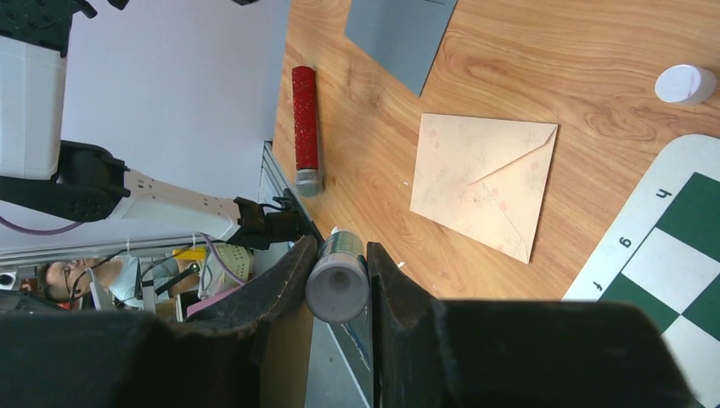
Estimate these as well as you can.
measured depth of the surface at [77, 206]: 47.1 cm
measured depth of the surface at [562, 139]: 26.9 cm
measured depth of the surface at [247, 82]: 85.7 cm
